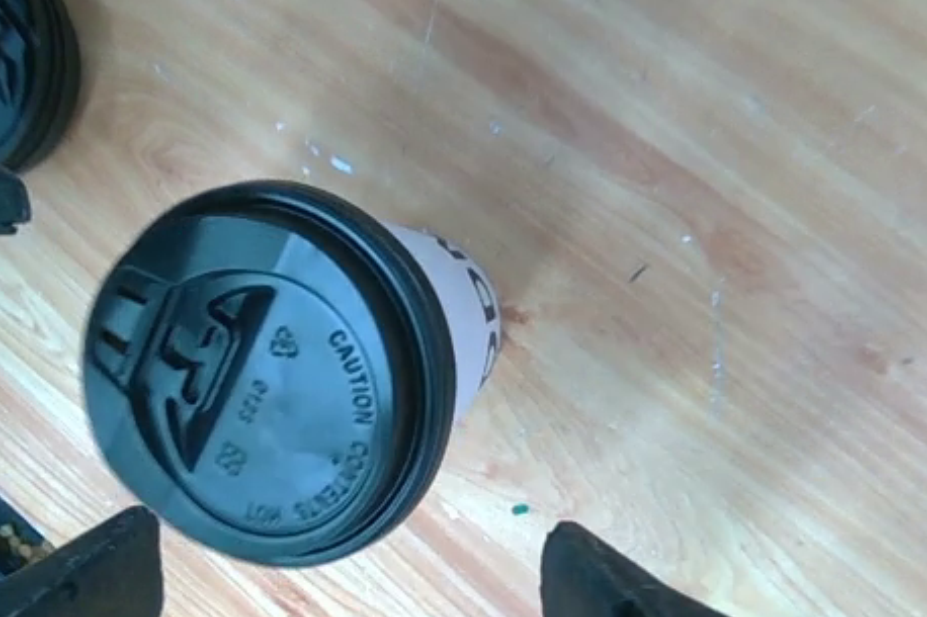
Q1. The black lid located at (270, 383), relative to the gripper: left side or right side?
Options: left | right
A1. left

Q2. Would a 10 centimeters advance of the TCP along its approach vector fall short of the black lid located at (270, 383)?
Options: No | Yes
A2. No

